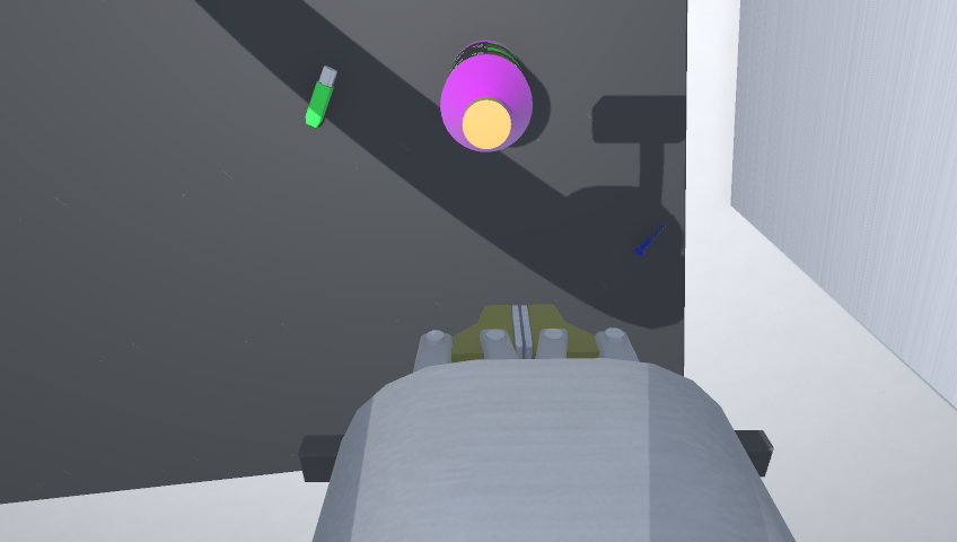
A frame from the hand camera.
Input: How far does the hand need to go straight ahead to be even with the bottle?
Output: ~9.6in
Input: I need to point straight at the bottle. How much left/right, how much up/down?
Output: left: 0.3in; up: 0.9in
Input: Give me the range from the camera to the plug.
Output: ~20.3in
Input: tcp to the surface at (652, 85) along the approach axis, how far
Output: ~16.0in
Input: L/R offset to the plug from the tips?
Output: left: 6.2in
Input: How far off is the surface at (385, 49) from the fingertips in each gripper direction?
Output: left: 3.8in; up: 1.1in; forward: 16.1in
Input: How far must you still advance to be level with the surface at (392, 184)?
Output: ~16.0in
